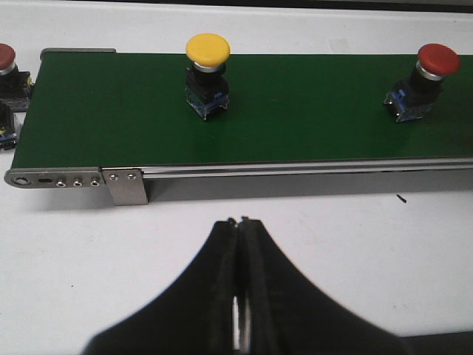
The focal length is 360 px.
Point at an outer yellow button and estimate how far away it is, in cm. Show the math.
Position in the image: (208, 49)
Opposite edges: (186, 49), (229, 49)
Span in pixels = 229 - 186 = 43 px
True span ≈ 3.6 cm
Distance from the camera = focal length × true span / span in pixels = 360 × 3.6 / 43 = 30.1 cm
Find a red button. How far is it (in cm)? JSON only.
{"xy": [437, 58], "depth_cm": 32.7}
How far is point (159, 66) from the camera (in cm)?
39.6
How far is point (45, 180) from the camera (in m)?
0.320
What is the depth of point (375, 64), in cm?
42.8
